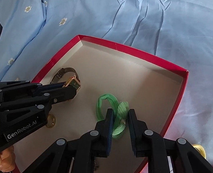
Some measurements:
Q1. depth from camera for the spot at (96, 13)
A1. 30.4 cm.

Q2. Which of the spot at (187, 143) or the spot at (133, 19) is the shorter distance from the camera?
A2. The spot at (187, 143).

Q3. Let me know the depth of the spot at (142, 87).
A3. 14.0 cm.

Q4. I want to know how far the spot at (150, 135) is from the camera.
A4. 7.3 cm.

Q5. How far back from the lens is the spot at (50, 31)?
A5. 39.6 cm.

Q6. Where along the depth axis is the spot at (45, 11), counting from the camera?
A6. 46.7 cm.

